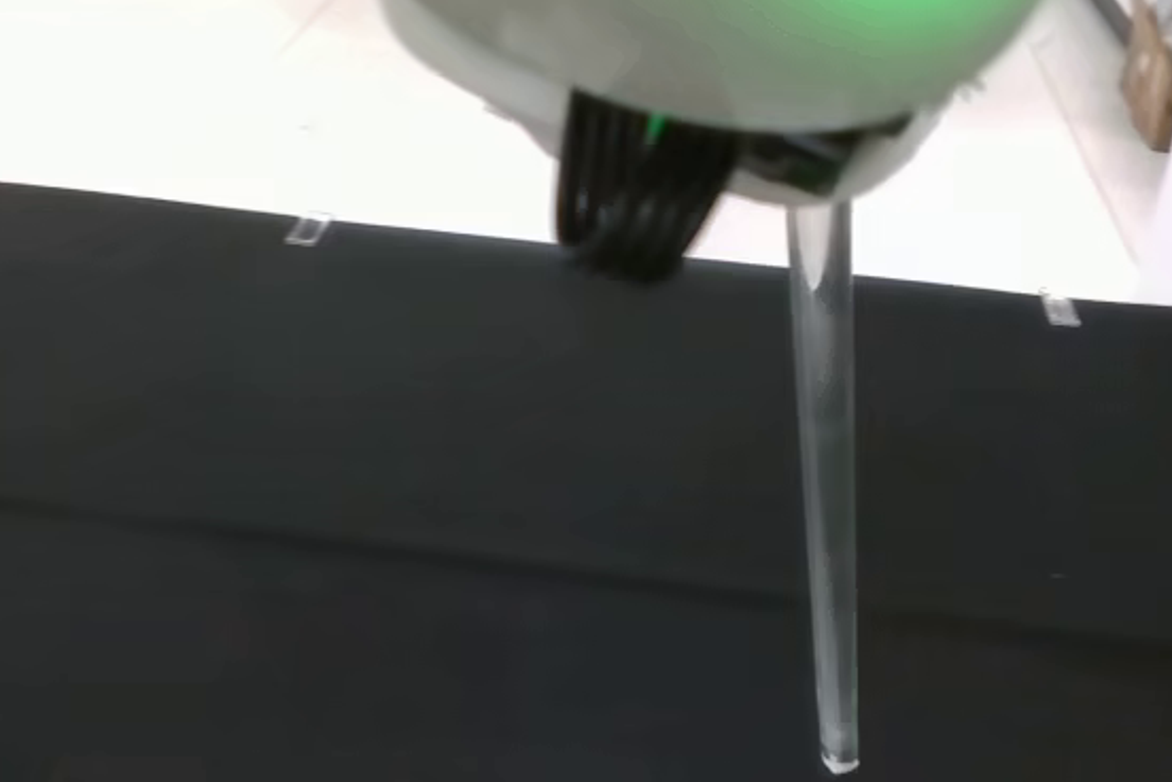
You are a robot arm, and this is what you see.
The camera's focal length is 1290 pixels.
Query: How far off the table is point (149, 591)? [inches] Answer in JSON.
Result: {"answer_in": 0.0}
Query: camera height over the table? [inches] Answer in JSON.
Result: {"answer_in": 15.4}
